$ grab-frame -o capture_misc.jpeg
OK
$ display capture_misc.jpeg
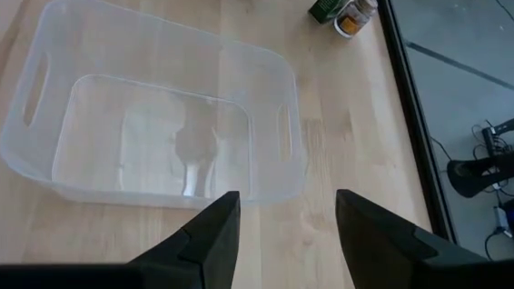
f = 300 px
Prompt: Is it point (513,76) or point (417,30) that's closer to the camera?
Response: point (417,30)

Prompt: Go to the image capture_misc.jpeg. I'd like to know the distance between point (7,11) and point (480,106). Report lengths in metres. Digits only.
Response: 2.901

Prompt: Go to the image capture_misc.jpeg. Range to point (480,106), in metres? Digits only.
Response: 2.352

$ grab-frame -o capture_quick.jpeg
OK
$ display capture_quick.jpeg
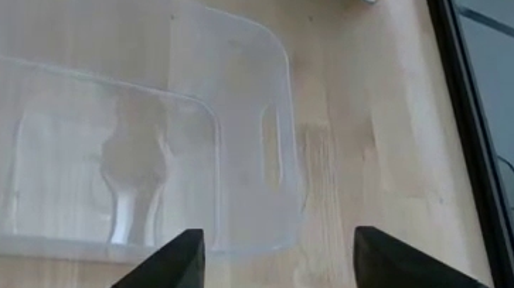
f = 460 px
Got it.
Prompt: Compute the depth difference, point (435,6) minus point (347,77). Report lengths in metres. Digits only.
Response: 0.113

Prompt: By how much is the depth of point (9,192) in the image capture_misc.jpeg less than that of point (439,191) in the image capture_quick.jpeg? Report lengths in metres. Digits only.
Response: 0.205

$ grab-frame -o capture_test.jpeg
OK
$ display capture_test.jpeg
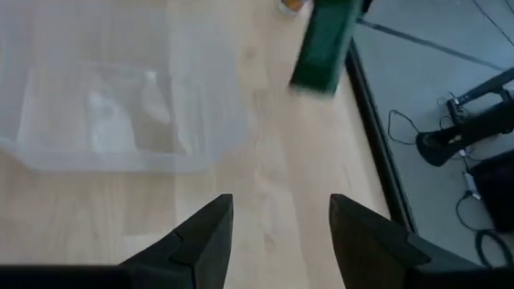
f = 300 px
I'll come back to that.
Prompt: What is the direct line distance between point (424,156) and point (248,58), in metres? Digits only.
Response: 1.882

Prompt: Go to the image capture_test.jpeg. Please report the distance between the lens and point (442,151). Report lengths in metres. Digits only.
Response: 1.917

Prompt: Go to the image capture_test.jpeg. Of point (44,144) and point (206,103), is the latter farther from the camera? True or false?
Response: True.

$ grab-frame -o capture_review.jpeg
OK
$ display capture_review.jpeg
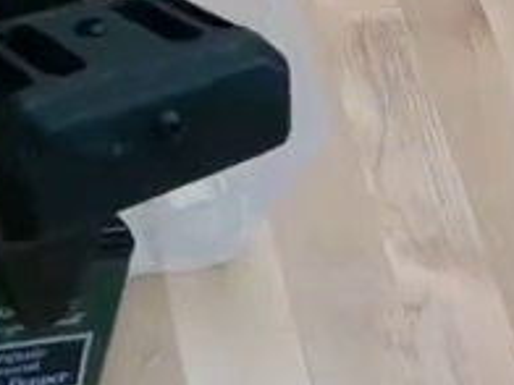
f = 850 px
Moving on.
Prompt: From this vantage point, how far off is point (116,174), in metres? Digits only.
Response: 0.140

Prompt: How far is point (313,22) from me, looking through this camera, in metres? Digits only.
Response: 0.422

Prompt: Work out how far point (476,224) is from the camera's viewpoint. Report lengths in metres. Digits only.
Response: 0.380

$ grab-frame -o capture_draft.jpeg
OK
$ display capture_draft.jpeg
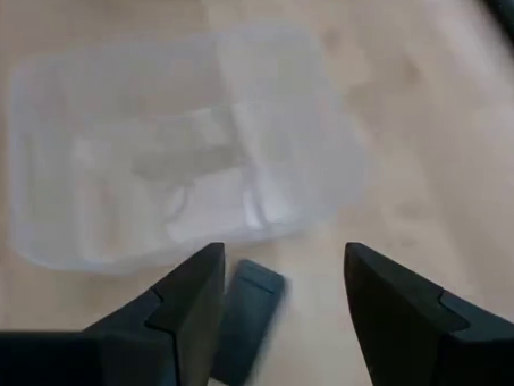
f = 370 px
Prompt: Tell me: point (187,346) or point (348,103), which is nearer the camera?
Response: point (187,346)

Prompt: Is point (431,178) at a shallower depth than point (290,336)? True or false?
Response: False.

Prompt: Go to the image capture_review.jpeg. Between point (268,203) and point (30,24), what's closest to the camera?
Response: point (30,24)

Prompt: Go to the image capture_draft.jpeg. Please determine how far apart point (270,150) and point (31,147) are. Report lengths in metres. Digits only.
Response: 0.192

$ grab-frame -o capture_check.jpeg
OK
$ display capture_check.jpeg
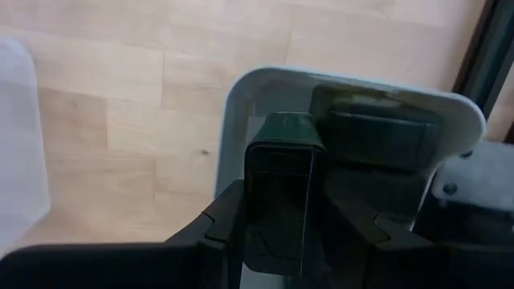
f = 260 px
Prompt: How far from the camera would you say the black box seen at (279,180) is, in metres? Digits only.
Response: 0.094

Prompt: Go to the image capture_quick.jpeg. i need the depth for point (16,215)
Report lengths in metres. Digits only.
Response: 0.245

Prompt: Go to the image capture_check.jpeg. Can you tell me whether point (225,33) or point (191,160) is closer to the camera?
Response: point (225,33)

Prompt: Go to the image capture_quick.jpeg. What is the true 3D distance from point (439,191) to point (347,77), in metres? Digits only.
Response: 0.132

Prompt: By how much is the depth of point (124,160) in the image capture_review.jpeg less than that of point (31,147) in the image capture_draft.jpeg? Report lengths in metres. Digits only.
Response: 0.148

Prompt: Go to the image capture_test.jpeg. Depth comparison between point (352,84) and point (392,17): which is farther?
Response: point (392,17)

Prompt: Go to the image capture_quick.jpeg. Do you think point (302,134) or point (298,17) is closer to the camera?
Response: point (302,134)

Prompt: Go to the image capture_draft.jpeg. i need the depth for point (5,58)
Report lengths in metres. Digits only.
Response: 0.316

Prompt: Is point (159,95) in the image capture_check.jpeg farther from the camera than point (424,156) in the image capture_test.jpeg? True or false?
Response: False.

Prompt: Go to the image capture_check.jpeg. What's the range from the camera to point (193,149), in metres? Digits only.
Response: 0.237

